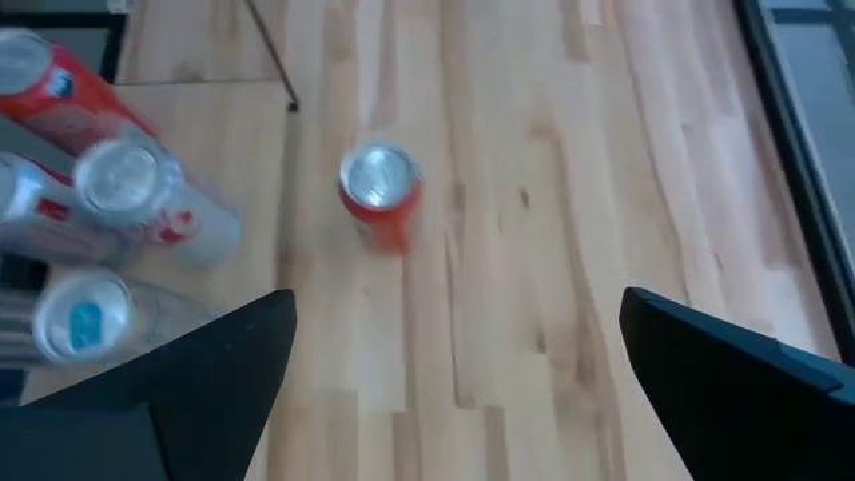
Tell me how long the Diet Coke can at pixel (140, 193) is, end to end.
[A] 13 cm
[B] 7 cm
A
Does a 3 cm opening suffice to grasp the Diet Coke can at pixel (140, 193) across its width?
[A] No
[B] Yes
A
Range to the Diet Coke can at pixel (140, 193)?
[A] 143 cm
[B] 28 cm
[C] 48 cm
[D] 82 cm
B
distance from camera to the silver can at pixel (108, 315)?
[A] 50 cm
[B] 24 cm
B
